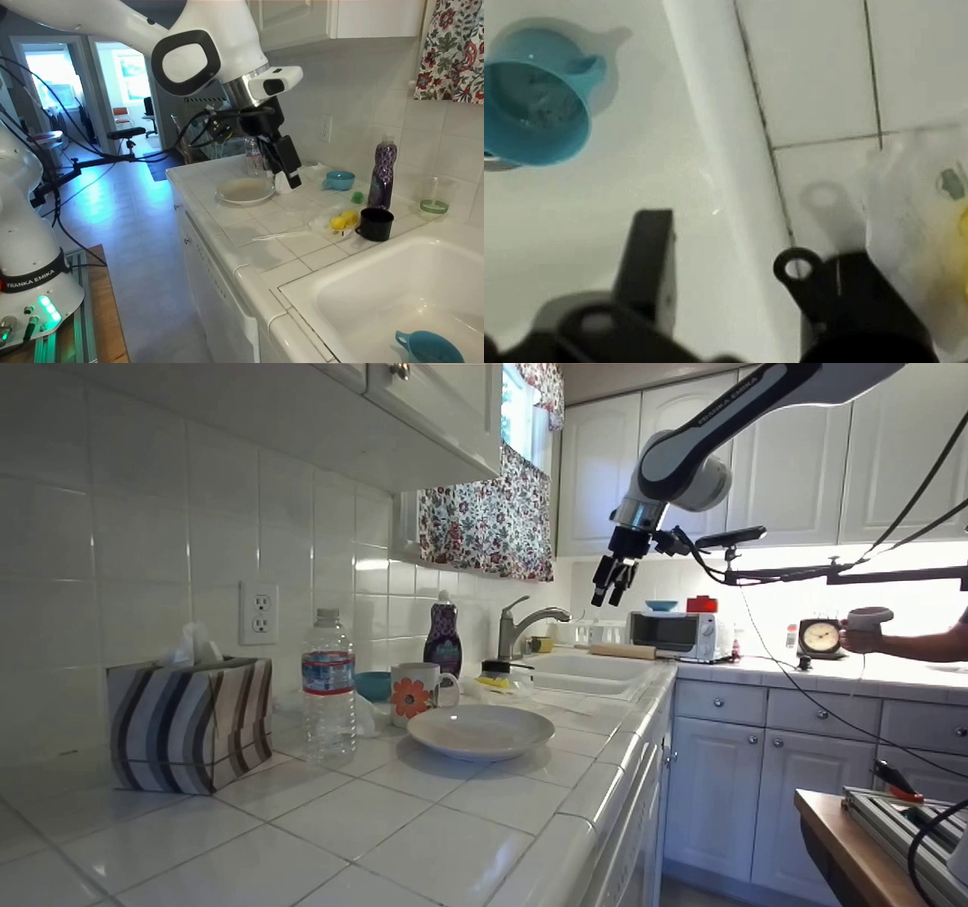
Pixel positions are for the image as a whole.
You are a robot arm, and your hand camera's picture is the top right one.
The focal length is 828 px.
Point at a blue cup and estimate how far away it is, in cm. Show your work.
Location: (527, 105)
Opposite edges: (519, 163), (537, 28)
Apparent span = sqrt((537 - 519)^2 + (163 - 28)^2) = 136 px
Actual span: about 9.7 cm
Depth = focal length * actual span / apparent span = 828 * 9.7 / 136 = 59.1 cm
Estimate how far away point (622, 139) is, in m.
0.65
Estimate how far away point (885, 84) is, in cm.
39.5
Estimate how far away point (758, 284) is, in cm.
48.6
